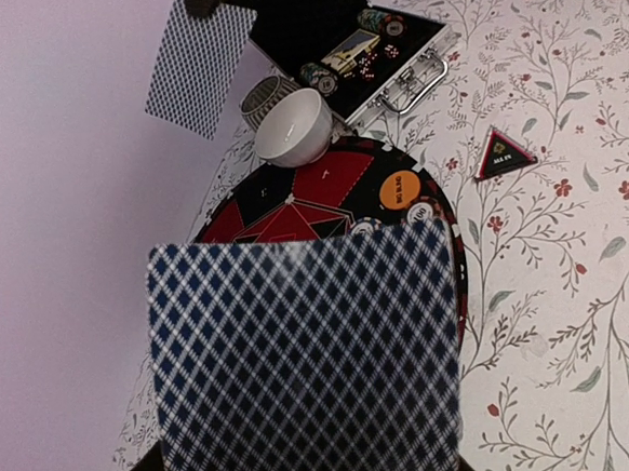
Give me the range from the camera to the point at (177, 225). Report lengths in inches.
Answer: 24.8 in
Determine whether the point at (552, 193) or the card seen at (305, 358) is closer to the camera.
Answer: the card seen at (305, 358)
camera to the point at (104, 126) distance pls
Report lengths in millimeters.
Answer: 519 mm
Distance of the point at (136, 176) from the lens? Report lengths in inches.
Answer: 22.4 in
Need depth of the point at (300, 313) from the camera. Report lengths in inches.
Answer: 2.5 in
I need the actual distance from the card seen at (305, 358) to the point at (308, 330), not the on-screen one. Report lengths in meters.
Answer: 0.005 m
